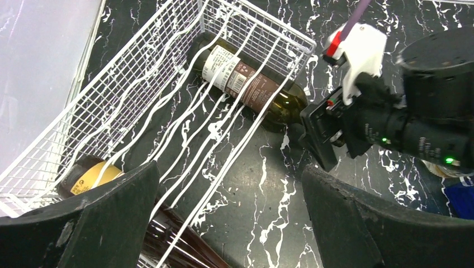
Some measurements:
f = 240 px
The gold-capped dark bottle at (288, 104): which way does the wine bottle at (193, 255) have to move to get there, right or left? Right.
If someone slid the gold-capped dark bottle at (288, 104) over to the wine bottle at (193, 255), would it travel up or down in the frame? Down.
